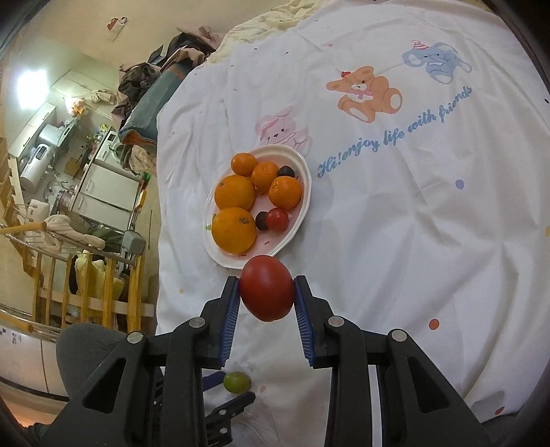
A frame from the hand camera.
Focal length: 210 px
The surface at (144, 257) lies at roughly 138.3 centimetres from the camera.
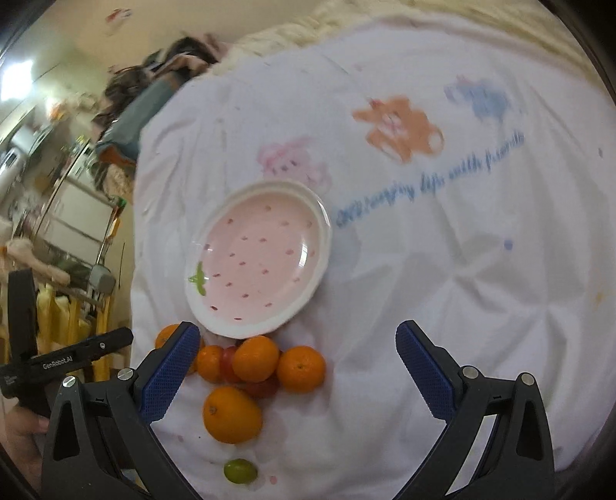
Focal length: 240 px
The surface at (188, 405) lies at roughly 22.4 centimetres from the camera.
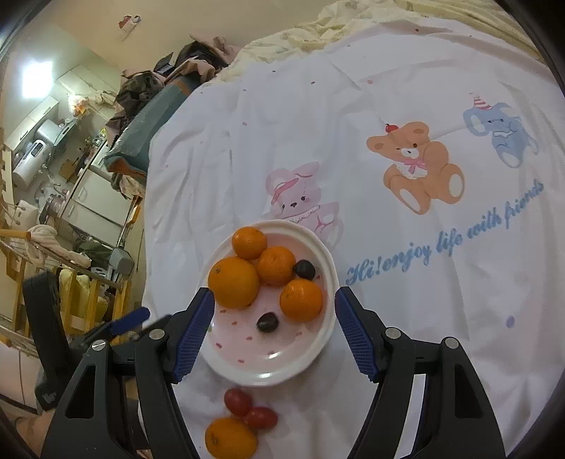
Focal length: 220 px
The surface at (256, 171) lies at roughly 34.8 centimetres from the camera.
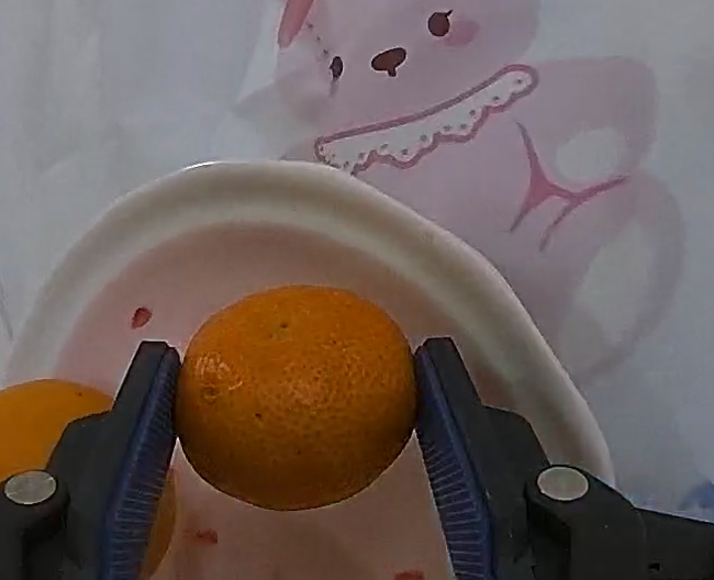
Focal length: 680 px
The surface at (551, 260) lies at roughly 13.1 centimetres from the camera.
